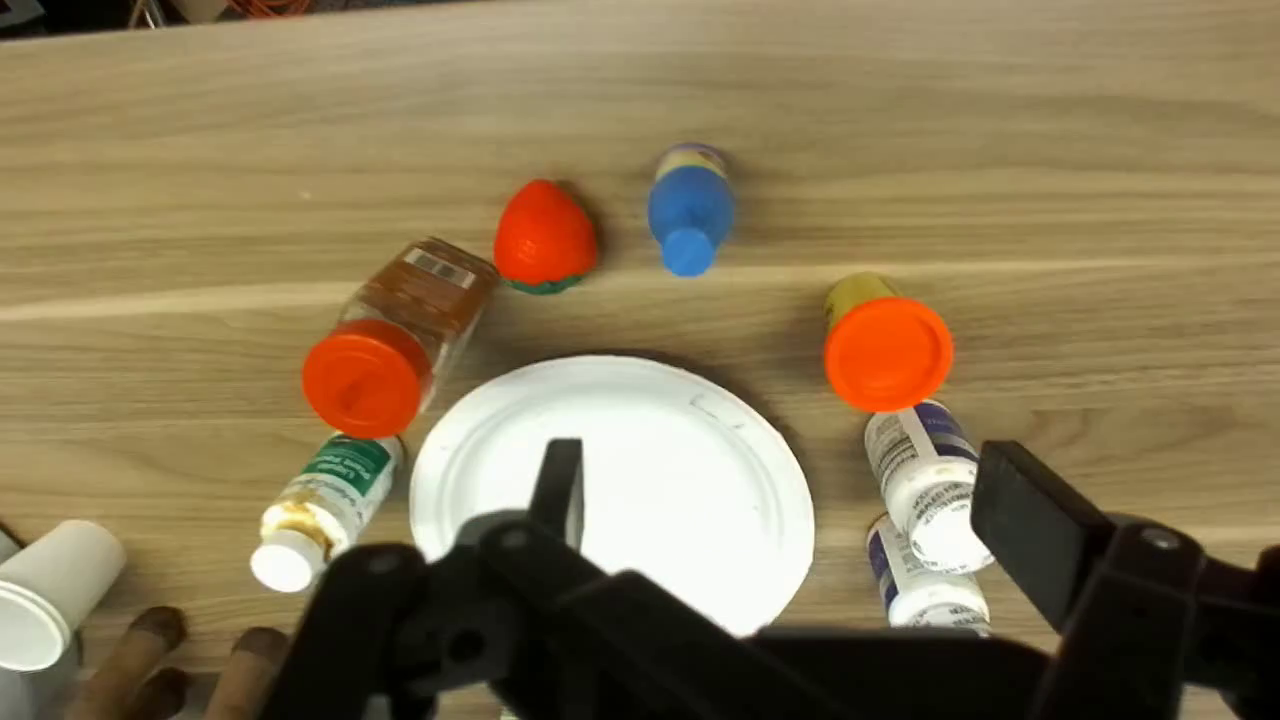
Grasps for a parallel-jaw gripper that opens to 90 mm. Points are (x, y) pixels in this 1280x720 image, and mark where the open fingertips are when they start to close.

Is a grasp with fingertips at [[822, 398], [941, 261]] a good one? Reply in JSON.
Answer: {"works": true}

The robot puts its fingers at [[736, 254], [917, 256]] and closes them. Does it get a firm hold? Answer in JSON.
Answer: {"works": false, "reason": "slips"}

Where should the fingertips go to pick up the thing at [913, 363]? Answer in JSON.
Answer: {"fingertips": [[799, 366], [952, 291]]}

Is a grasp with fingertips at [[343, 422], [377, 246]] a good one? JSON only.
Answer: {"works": true}

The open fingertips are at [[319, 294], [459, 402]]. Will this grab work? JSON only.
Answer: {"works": true}

